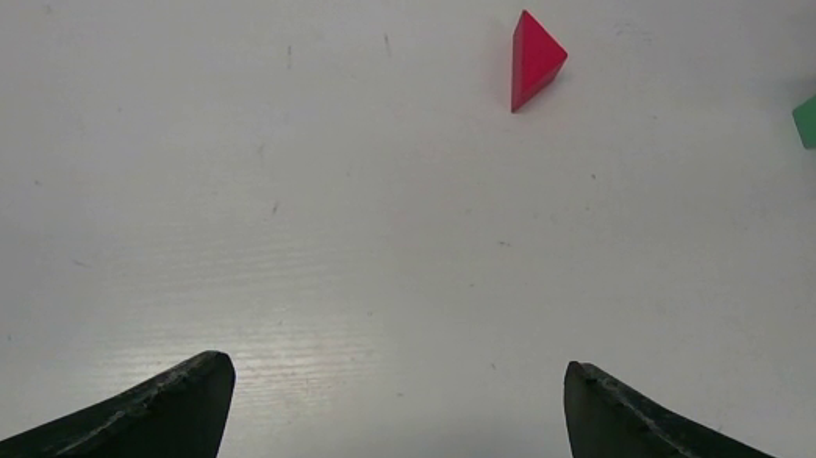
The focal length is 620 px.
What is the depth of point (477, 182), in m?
0.392
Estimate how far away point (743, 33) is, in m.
0.433
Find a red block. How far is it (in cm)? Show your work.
Position in the image: (538, 55)
Endpoints: (514, 61), (564, 63)
Span in pixels = sqrt((564 - 514)^2 + (63 - 61)^2) = 50 px
Physical span: about 3.1 cm
Distance from the camera = focal length * physical span / span in pixels = 620 * 3.1 / 50 = 38.4 cm
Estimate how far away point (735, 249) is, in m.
0.404
